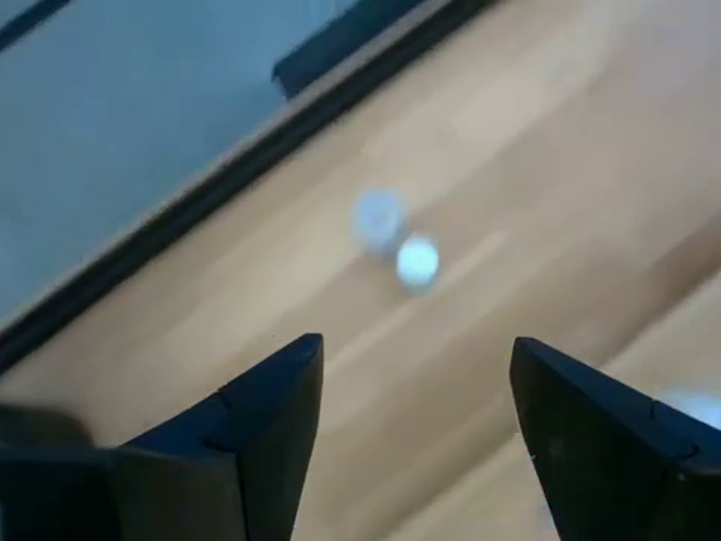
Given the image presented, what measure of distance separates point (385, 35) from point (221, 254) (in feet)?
0.715

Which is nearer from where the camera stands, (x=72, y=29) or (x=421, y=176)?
(x=421, y=176)

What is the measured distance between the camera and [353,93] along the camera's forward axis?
38.4 cm

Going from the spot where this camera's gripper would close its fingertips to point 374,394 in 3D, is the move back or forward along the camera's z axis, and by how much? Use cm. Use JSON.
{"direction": "forward", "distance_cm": 24.3}

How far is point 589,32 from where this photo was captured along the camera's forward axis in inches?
15.34

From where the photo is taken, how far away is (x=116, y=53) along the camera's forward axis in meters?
1.393

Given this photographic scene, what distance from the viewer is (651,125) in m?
0.371

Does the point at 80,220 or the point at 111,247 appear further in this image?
the point at 80,220

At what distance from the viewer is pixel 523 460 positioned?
0.968 ft

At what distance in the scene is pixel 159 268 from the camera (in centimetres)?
38.4

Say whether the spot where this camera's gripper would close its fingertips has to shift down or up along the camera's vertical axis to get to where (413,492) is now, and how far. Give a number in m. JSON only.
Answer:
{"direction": "down", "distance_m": 0.135}

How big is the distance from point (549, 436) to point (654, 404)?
0.072ft

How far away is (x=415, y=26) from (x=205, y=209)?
22.1cm

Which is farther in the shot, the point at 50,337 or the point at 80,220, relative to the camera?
the point at 80,220

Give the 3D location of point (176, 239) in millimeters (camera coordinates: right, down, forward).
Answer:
(-144, -24, 385)

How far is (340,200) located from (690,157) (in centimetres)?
27.2

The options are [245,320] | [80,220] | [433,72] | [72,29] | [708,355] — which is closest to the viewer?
[708,355]

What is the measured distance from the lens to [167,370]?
0.368m

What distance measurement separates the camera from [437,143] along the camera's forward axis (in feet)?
1.257

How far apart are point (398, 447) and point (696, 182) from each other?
29.9 cm

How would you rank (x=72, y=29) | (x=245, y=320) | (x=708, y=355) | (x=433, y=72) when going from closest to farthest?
1. (x=708, y=355)
2. (x=245, y=320)
3. (x=433, y=72)
4. (x=72, y=29)

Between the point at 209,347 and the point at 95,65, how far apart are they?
1364mm

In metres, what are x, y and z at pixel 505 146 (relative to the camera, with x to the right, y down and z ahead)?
(0.114, -0.097, 0.378)

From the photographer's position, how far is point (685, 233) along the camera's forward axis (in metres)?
0.353

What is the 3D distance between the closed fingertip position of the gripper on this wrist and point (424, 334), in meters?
0.251

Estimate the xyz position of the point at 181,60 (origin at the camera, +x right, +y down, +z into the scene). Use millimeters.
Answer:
(-502, -587, 1372)

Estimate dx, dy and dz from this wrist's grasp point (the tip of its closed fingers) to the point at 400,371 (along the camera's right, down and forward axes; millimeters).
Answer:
(16, 54, 244)
